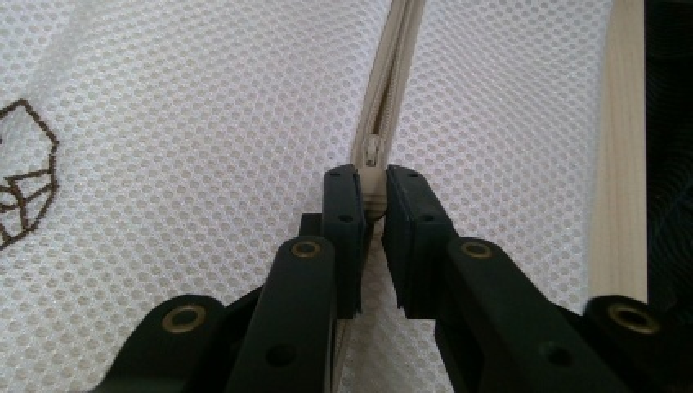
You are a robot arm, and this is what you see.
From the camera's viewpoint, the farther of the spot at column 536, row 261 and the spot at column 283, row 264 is the spot at column 536, row 261.
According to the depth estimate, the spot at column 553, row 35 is 15.1 cm from the camera.
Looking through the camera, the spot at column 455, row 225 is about 12.1 cm away.
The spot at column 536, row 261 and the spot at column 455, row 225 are 3.1 cm apart.
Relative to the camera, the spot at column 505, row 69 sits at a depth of 14.5 cm.
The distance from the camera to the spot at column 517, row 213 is 12.6 cm.
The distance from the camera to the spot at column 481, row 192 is 12.7 cm.
